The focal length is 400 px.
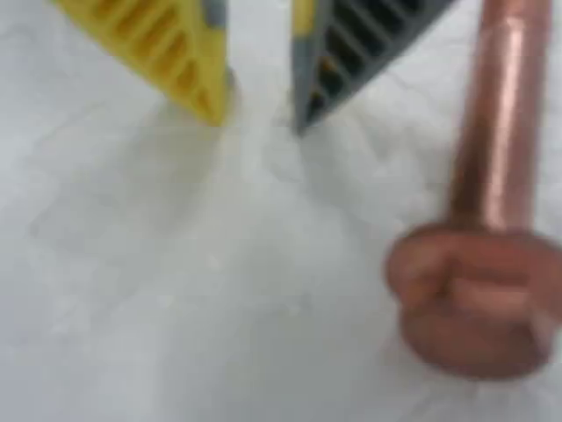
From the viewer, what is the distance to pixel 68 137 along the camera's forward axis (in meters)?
0.115

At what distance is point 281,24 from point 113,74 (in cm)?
4.7

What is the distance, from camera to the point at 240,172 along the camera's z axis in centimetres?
11.5

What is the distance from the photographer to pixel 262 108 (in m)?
0.110

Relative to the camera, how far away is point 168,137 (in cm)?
11.3

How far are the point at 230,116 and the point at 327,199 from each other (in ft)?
0.118

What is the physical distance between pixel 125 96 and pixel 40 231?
0.051m

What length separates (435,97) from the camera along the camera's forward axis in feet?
0.347

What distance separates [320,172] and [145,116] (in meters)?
0.051

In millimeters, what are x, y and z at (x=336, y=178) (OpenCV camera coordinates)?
(19, -8, 114)

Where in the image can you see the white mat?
(176, 290)

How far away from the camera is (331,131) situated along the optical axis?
0.110 metres

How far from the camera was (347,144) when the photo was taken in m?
0.111

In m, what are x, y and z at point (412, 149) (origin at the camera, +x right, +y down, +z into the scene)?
(0.039, -0.015, 0.110)

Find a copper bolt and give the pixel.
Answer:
(491, 264)

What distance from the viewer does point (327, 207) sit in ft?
0.380
